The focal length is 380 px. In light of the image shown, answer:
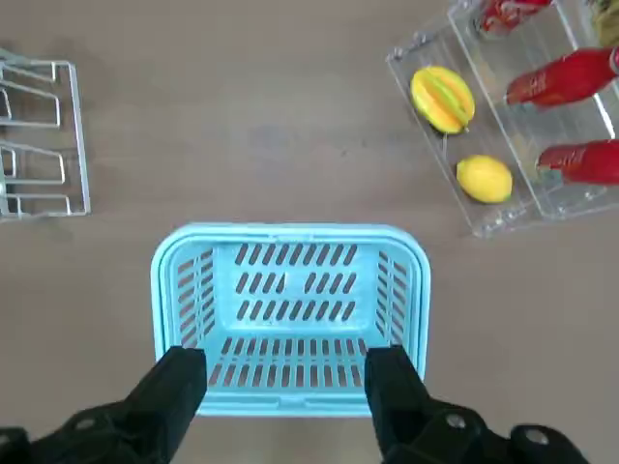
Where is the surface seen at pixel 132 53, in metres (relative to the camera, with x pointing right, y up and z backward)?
(-0.272, 0.276, -0.560)

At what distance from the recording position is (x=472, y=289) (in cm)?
62.2

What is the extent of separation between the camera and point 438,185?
1.946 feet

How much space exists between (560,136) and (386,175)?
0.907 feet

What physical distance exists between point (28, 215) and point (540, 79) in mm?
747

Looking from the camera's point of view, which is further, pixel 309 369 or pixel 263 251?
pixel 263 251

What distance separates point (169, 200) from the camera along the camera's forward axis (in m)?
0.60

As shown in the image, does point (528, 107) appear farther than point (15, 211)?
No

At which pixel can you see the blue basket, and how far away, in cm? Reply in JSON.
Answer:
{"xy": [290, 232], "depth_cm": 42.7}

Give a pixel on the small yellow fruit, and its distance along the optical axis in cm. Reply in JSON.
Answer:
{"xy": [484, 179], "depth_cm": 54.0}

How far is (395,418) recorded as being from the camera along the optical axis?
0.10 meters

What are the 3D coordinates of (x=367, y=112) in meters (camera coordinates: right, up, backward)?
(0.084, 0.190, -0.574)

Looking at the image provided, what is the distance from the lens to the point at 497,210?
598 millimetres

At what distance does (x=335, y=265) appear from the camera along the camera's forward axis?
614mm

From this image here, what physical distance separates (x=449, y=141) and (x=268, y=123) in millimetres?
283

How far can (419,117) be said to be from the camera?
0.57 metres

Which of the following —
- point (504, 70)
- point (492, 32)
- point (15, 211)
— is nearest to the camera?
point (492, 32)

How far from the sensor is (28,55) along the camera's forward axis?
55.9 cm

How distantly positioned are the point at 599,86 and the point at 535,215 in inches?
10.59

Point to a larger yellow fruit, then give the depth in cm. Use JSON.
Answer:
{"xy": [443, 97], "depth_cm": 51.3}
